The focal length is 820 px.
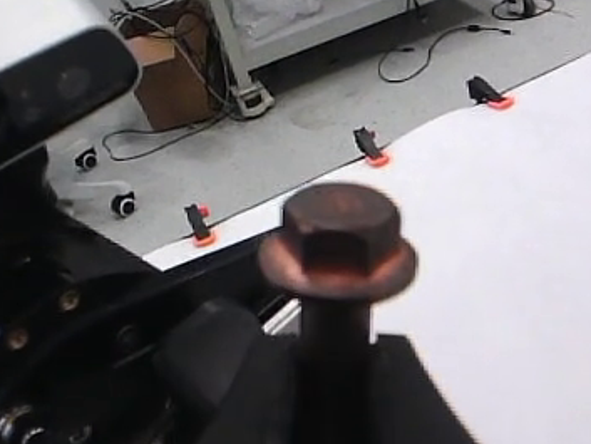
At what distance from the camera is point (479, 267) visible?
0.581 meters

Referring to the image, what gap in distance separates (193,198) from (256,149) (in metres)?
0.272

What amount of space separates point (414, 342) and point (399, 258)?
0.453m

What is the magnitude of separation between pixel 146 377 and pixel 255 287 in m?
0.032

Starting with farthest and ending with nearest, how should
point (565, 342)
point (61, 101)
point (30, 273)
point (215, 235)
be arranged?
point (215, 235)
point (565, 342)
point (30, 273)
point (61, 101)

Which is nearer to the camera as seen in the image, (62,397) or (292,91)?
(62,397)

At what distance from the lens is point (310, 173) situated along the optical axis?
2.278 m

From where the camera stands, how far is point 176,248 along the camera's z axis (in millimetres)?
712

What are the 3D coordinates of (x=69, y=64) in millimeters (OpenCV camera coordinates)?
(-41, -29, 149)

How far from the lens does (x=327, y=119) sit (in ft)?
8.243

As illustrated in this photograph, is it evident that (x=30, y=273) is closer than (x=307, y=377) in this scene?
No

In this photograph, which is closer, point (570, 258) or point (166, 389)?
point (166, 389)

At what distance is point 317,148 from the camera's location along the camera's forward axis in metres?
2.389

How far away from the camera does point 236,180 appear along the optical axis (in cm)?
236.4

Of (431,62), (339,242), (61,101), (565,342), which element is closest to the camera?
(339,242)

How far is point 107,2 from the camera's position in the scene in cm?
282.5

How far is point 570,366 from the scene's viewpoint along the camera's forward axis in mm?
489

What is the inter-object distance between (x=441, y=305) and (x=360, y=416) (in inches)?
18.19

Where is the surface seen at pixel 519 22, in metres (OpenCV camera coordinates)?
(0.764, -0.678, 2.710)

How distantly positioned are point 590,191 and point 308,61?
2366 millimetres

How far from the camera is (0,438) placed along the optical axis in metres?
0.155

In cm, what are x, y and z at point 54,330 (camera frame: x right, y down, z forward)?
(-4.7, 2.1, 16.5)

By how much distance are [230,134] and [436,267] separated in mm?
2064
